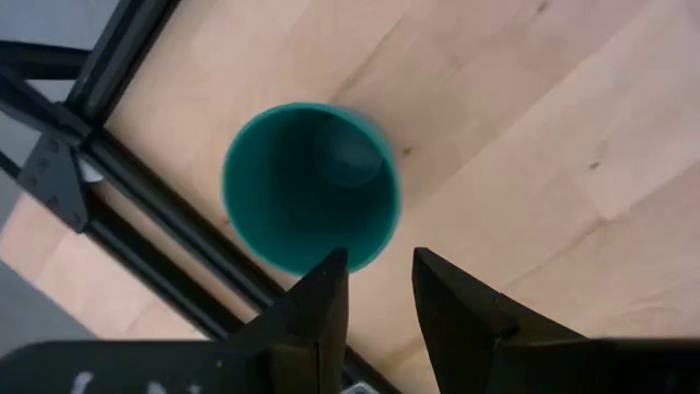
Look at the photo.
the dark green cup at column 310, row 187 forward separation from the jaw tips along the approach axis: 120mm.
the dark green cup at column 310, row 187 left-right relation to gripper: Left.
